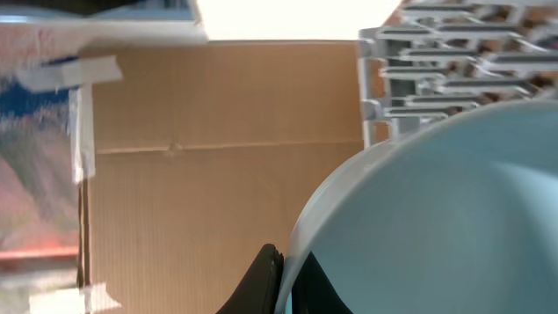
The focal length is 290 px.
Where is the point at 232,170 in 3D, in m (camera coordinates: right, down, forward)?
(-0.094, 0.027, 0.577)

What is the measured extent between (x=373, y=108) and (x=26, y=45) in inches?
26.39

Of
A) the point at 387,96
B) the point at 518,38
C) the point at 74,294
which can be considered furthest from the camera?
the point at 74,294

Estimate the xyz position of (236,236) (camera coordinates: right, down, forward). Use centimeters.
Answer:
(-8.4, 15.7, 56.8)

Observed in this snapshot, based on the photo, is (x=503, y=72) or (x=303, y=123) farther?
(x=303, y=123)

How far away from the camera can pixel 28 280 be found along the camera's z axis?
1.755 feet

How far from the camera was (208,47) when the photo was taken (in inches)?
23.17

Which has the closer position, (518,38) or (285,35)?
(518,38)

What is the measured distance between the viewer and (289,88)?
596 mm

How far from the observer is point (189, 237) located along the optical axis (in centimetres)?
56.0

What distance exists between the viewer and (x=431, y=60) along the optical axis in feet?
1.127

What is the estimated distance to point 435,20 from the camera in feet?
1.158

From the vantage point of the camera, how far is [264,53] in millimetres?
595

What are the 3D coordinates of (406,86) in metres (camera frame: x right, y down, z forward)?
(0.187, -0.103, 0.416)

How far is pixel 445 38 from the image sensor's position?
0.331 metres

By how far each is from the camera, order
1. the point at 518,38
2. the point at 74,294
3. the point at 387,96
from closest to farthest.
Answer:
1. the point at 518,38
2. the point at 387,96
3. the point at 74,294

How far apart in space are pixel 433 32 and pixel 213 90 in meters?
0.401

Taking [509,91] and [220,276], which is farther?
[220,276]

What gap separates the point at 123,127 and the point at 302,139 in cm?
35.9

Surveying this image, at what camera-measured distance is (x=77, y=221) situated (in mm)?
547

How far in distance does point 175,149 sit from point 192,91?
0.124 meters

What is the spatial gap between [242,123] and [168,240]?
27.3cm

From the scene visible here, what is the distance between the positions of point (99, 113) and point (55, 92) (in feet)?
0.311
